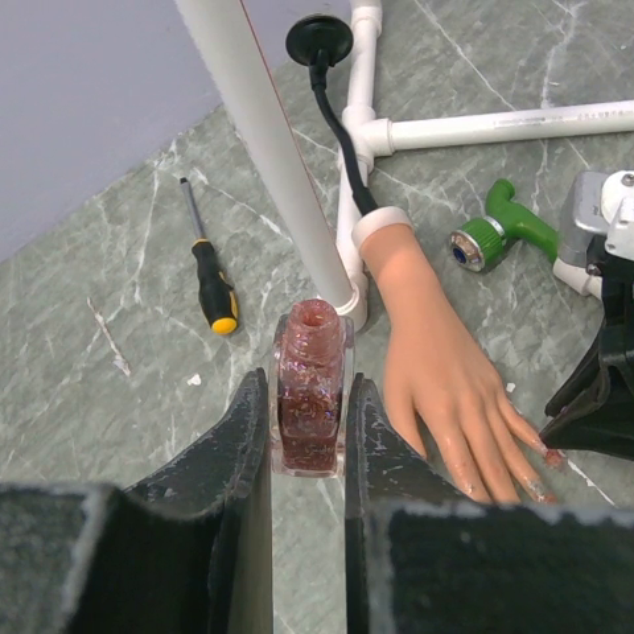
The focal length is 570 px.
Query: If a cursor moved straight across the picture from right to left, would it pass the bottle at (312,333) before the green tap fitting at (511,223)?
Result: No.
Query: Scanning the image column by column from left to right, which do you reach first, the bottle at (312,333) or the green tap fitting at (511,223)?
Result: The bottle.
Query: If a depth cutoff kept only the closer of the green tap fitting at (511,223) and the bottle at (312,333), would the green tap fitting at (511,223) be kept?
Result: No.
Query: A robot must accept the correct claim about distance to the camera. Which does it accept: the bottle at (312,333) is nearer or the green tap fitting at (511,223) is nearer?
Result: The bottle is nearer.
